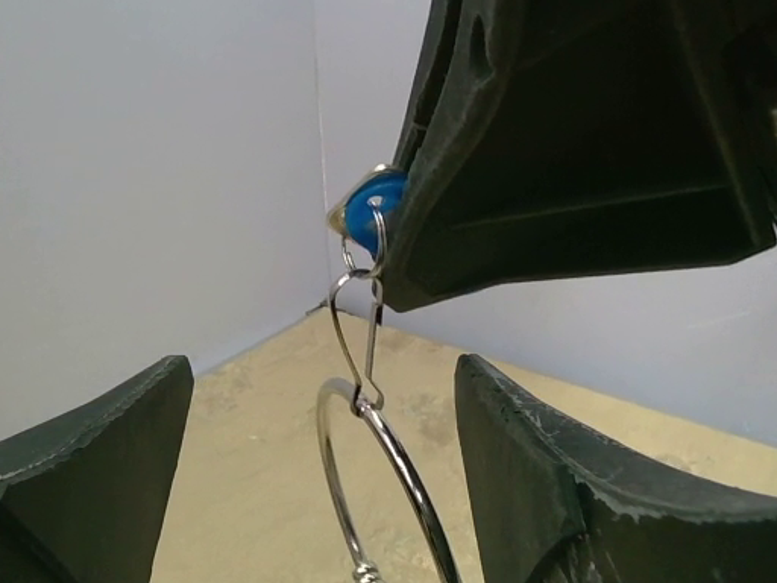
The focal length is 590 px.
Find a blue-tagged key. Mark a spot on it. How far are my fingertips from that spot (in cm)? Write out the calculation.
Where the fingertips would meet: pixel (321, 369), depth ≈ 14.8 cm
Blue-tagged key: pixel (381, 187), depth ≈ 12.1 cm
Forward = object depth - fingertip depth = 12.1 - 14.8 = -2.7 cm
Right of the fingertips ≈ 1.4 cm
Down from the fingertips ≈ -4.2 cm
Straight-line distance = √(forward² + right² + down²) = √((-2.7)² + 1.4² + (-4.2)²) = 5.2 cm
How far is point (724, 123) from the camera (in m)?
0.08
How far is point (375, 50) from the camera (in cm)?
77.5
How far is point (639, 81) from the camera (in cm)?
8.8
